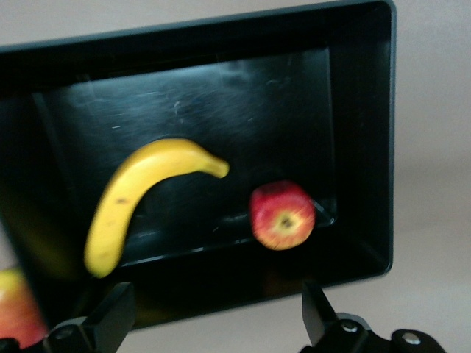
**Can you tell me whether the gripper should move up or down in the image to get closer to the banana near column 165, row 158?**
up

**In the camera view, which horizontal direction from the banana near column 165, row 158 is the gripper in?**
right

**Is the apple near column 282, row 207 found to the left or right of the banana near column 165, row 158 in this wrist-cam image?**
right

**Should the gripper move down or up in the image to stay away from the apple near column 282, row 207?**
down

